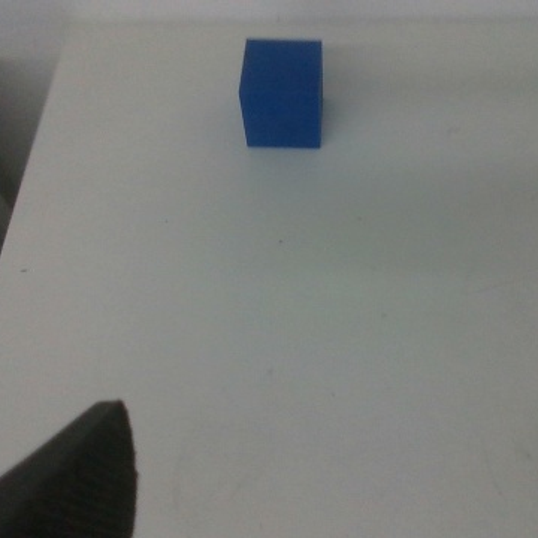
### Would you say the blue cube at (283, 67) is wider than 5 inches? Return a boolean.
false

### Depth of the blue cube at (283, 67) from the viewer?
around 17.4 inches

